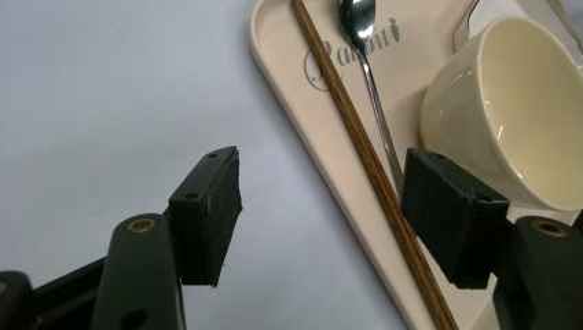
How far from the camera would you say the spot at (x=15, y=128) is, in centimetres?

12.6 cm

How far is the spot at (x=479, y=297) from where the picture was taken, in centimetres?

21.3 cm

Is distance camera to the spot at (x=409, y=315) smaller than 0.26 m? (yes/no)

Yes

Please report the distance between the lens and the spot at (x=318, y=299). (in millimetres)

161 mm

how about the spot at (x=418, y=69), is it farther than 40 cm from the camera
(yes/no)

No

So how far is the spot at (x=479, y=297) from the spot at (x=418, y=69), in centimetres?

17.6 cm

